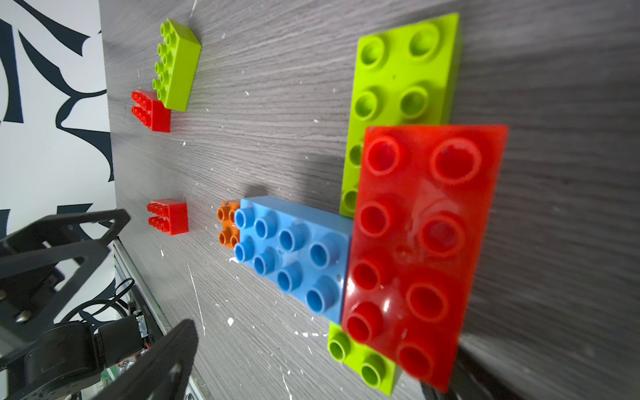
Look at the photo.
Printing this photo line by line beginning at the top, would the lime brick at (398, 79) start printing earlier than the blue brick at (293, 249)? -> yes
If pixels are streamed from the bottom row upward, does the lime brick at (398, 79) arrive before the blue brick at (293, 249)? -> no
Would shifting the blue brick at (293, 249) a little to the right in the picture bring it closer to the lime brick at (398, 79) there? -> yes
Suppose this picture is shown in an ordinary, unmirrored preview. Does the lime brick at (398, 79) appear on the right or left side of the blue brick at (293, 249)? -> right
